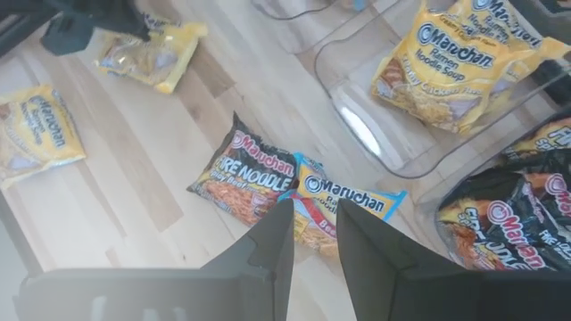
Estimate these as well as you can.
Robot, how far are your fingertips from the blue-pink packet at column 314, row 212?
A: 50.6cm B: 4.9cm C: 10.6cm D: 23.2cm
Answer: D
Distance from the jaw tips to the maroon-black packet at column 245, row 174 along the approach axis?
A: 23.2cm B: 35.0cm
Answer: A
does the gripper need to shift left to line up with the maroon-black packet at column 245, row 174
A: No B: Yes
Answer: B
